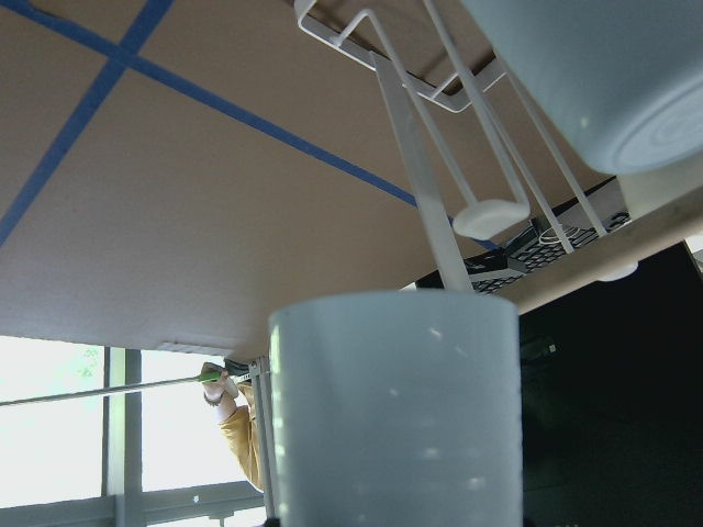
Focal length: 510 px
Input: Give the depth of the point at <357, 425> relative to the camera. (in m)
Output: Depth: 0.106 metres.
Input: Could you estimate how far the point at <118, 258> is from the camera? (in m)
Output: It's roughly 0.438 metres from the lens.
Input: From where the camera stands, is the point at <438, 103> or the point at <268, 402> closer?
Output: I'd say the point at <438, 103>.
